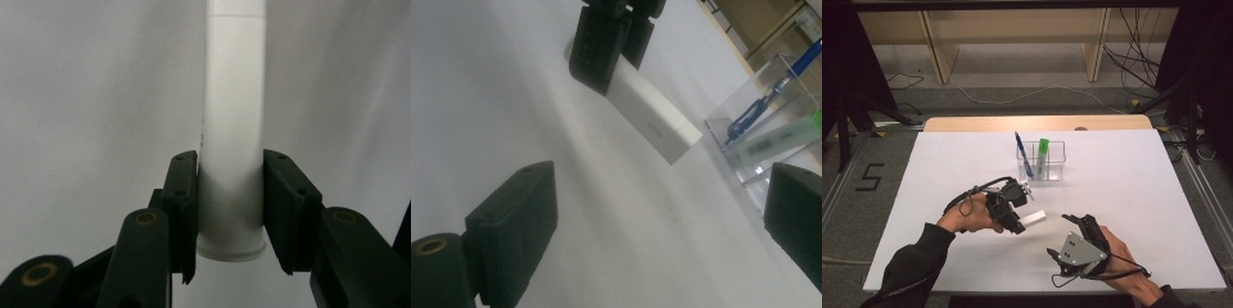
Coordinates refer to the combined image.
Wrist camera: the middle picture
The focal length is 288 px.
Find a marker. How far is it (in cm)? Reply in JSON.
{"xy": [779, 140], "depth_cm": 26.3}
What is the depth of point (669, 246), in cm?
20.7
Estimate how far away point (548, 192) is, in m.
0.089
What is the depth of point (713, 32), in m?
0.495
